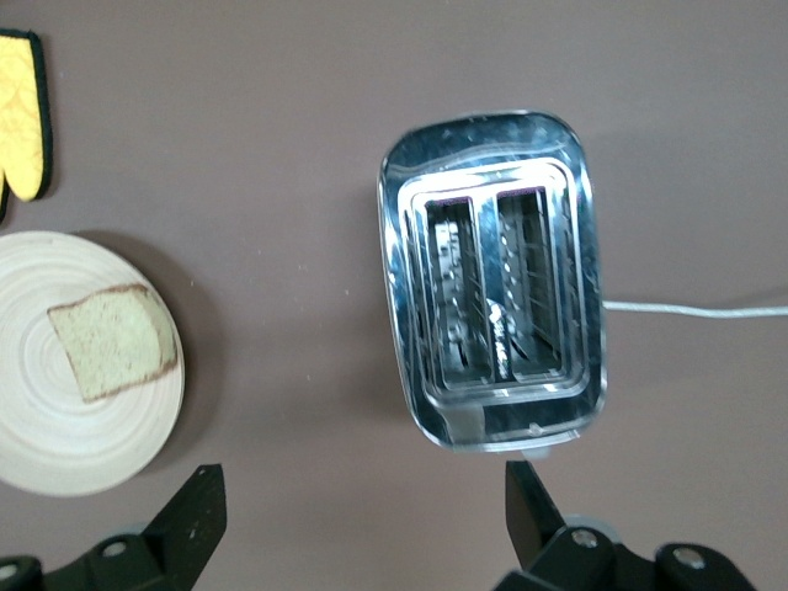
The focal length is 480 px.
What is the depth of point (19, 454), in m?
0.567
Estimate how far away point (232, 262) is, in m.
0.544
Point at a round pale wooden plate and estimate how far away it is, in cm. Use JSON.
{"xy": [67, 446], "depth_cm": 56.6}
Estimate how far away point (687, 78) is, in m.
0.487
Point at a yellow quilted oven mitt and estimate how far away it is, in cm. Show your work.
Position in the image: (26, 132)
Opposite edges: (25, 32), (25, 200)
Apparent span = 200 − 32 = 168 px
Real span ≈ 18.3 cm
Depth = focal length × real span / apparent span = 480 × 18.3 / 168 = 52.3 cm
